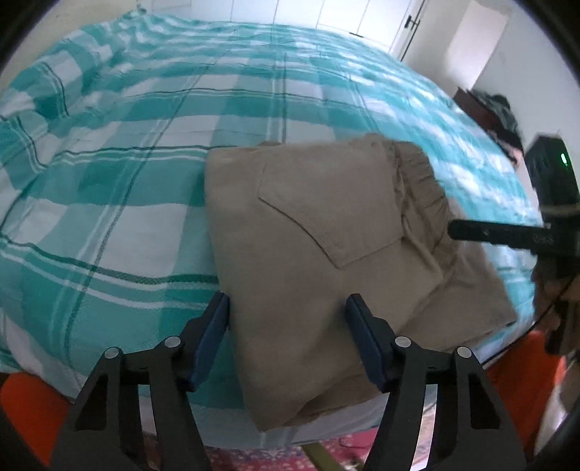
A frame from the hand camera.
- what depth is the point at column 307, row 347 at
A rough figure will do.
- 4 in
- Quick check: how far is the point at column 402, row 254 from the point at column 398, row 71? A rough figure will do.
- 41 in
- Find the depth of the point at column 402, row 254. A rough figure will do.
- 6 in
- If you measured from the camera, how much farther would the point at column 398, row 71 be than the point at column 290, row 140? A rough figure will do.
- 17 in
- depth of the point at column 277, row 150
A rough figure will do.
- 7 in
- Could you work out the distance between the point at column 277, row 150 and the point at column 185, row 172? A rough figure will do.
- 4 in
